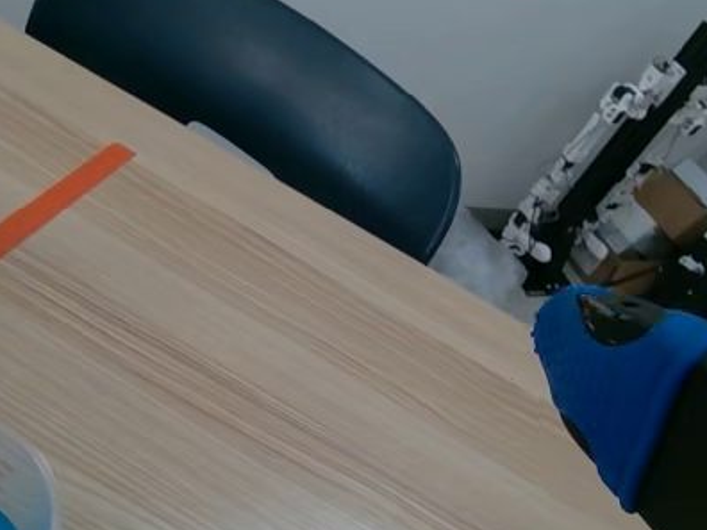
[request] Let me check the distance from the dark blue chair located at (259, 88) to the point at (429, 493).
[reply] 0.39m
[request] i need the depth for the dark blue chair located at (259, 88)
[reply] 0.63m
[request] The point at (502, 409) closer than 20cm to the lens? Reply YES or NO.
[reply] NO
